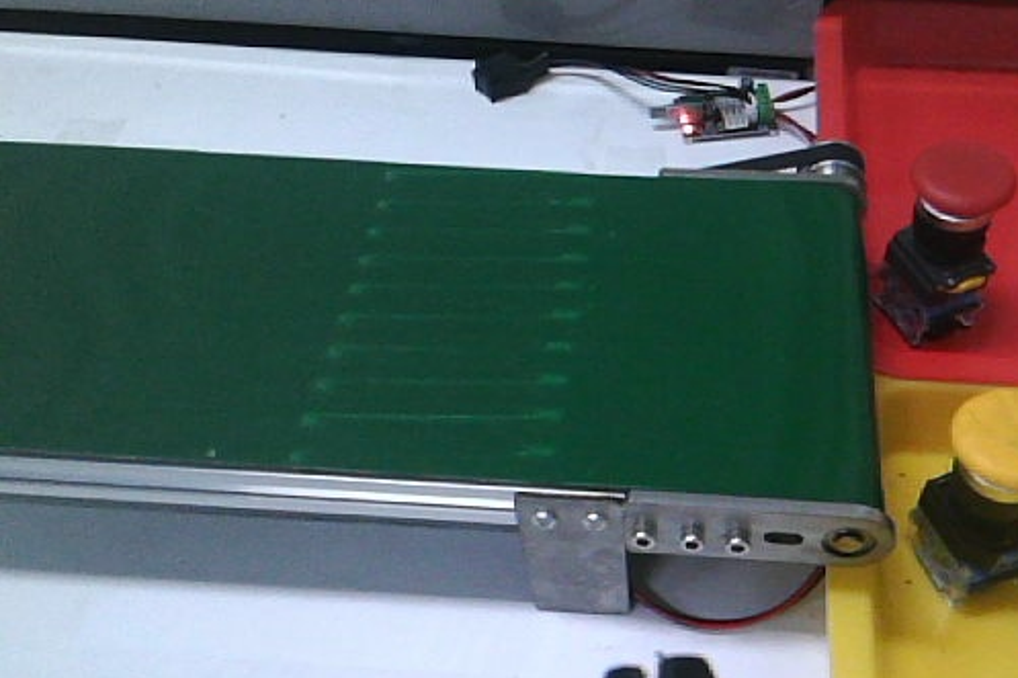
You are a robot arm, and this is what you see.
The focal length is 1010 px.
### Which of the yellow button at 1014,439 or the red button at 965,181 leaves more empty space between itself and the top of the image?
the yellow button

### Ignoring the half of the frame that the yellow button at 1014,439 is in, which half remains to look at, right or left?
left

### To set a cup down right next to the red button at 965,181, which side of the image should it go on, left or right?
right

